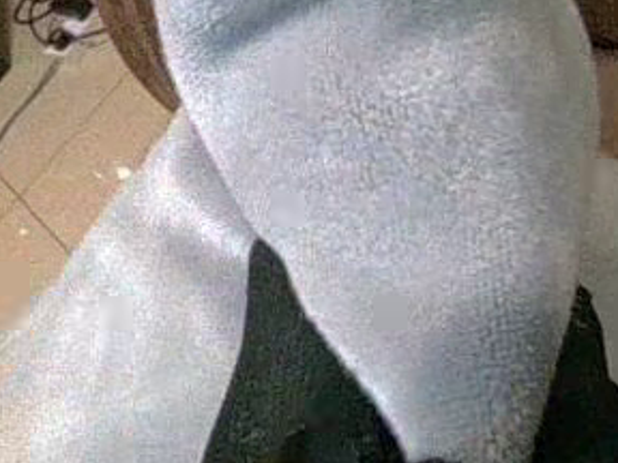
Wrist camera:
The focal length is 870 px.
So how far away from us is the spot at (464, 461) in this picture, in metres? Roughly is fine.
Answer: 0.06
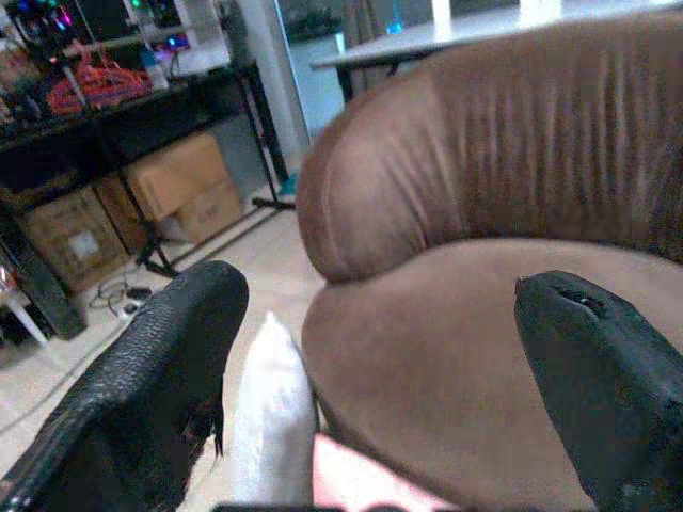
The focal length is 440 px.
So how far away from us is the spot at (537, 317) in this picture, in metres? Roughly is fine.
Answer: 0.09
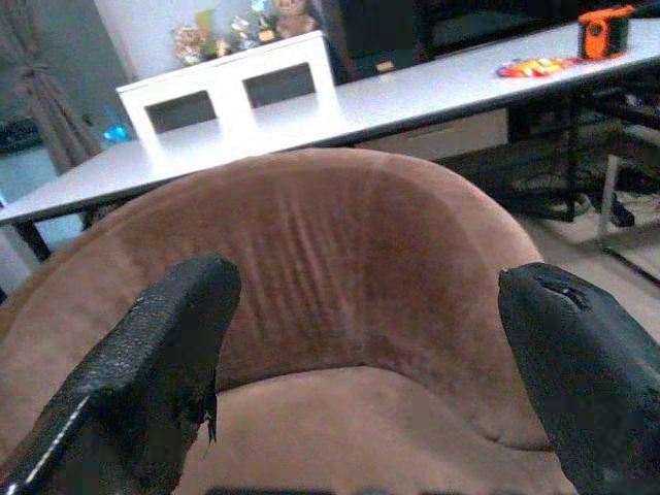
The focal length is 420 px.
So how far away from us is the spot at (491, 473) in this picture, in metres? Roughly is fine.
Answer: 0.54
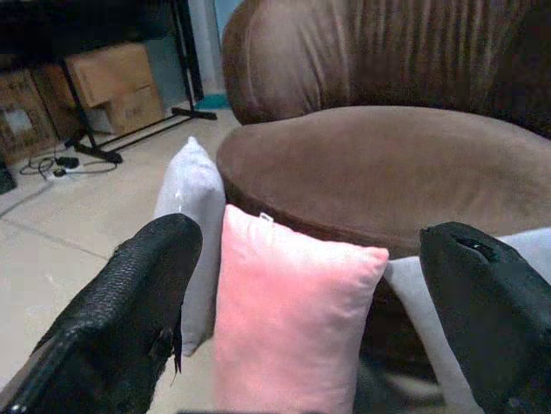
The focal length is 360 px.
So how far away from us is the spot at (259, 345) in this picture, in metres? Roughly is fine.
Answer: 0.53
